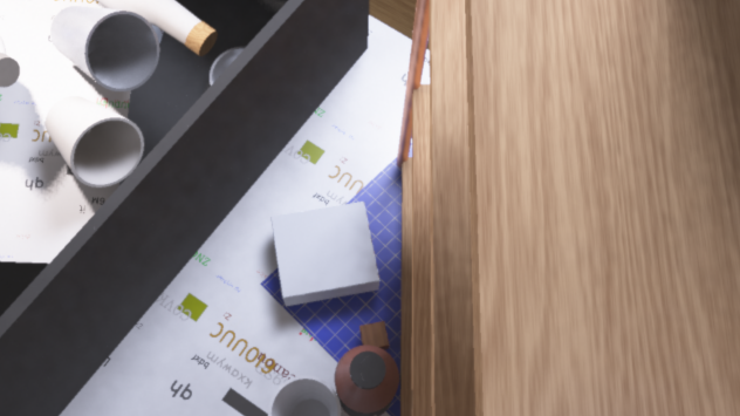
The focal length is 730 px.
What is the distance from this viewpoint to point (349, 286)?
30.58 inches

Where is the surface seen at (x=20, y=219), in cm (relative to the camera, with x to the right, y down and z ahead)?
(-34.8, 1.2, 73.6)

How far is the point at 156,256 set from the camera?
0.740 m

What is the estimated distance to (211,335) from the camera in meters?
0.798

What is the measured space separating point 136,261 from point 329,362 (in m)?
0.230

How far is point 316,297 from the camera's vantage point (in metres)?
0.794

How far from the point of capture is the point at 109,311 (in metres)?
0.721

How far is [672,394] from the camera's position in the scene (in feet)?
0.866

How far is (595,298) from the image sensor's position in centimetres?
27.6

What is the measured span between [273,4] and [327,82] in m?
0.150

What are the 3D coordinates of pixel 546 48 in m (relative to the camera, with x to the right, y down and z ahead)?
(0.075, -0.068, 0.312)

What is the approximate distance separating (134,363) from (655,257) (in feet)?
2.096

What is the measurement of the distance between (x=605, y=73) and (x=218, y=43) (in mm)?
690

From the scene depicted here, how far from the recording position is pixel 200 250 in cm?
83.1

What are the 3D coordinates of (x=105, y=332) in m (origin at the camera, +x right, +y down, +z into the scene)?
(-0.267, 0.125, 0.744)

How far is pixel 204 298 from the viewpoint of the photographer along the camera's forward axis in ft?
2.664
